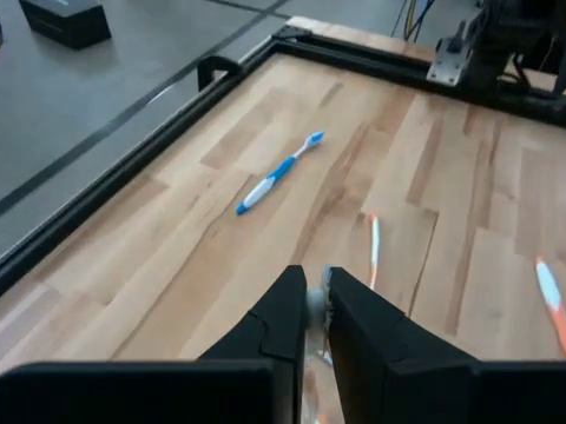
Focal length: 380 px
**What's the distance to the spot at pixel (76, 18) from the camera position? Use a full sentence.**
The spot at pixel (76, 18) lies at roughly 234.8 centimeters from the camera.

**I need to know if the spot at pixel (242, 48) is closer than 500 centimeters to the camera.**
yes

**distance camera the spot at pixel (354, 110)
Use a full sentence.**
The depth at the spot at pixel (354, 110) is 60.3 centimeters.

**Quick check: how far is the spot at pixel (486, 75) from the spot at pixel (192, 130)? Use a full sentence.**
Between the spot at pixel (486, 75) and the spot at pixel (192, 130), the distance is 46.9 centimeters.

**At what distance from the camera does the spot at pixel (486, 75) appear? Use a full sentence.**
The range from the camera to the spot at pixel (486, 75) is 61.0 centimeters.

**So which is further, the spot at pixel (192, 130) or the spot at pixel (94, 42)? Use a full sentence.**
Depth comparison of the spot at pixel (192, 130) and the spot at pixel (94, 42): the farther is the spot at pixel (94, 42).

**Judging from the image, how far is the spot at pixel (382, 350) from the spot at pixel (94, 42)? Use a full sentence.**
The actual distance between the spot at pixel (382, 350) and the spot at pixel (94, 42) is close to 298.2 centimeters.

